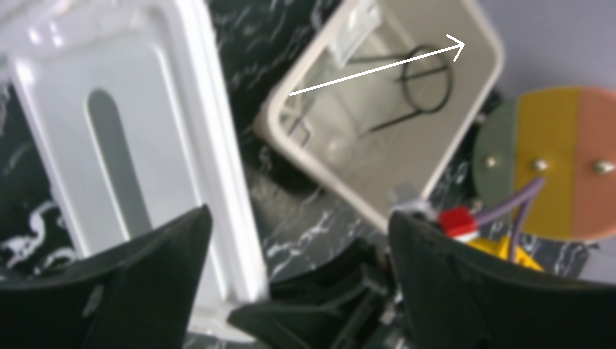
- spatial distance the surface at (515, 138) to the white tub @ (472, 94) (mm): 173
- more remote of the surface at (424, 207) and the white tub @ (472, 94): white tub @ (472, 94)
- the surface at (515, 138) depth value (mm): 507
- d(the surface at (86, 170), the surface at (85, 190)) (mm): 22
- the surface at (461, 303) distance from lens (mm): 82
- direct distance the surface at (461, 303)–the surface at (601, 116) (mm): 497
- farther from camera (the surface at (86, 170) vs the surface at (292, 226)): surface at (292, 226)
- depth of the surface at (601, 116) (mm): 412
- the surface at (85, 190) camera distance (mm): 295
